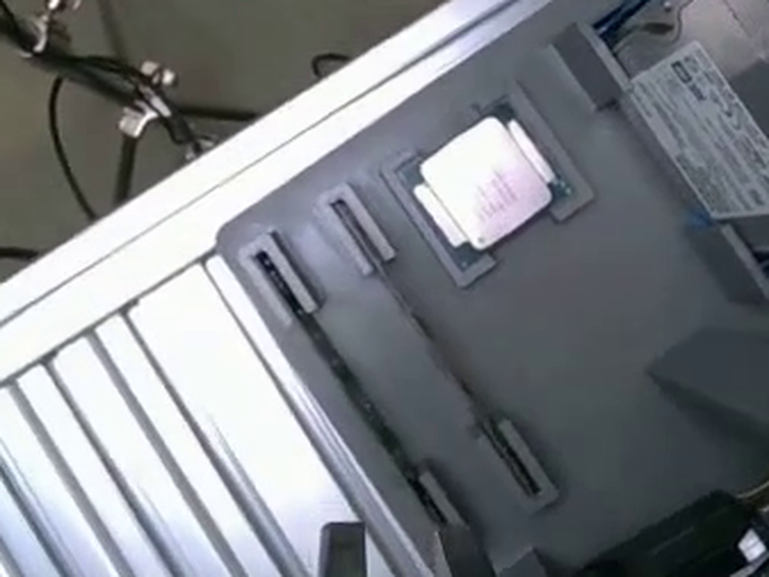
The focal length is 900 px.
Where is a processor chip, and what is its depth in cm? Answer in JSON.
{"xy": [489, 181], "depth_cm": 35.0}
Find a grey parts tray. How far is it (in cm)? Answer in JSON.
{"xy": [553, 322], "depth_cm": 36.0}
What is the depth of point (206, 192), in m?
0.38
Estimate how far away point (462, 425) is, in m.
0.36
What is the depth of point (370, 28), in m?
1.22
